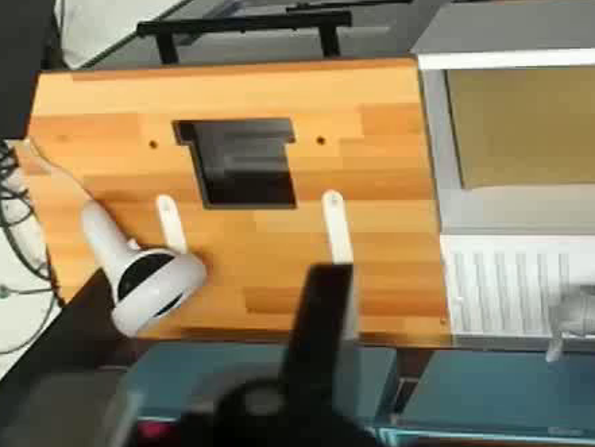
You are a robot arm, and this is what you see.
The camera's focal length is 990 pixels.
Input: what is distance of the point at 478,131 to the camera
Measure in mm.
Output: Roughly 913 mm
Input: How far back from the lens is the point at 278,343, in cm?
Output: Roughly 100 cm
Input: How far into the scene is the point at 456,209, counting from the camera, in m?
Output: Roughly 0.92 m
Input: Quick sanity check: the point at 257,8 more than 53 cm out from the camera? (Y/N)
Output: Y
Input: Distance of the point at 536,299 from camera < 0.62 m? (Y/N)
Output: N
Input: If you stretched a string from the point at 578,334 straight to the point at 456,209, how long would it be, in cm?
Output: Roughly 17 cm
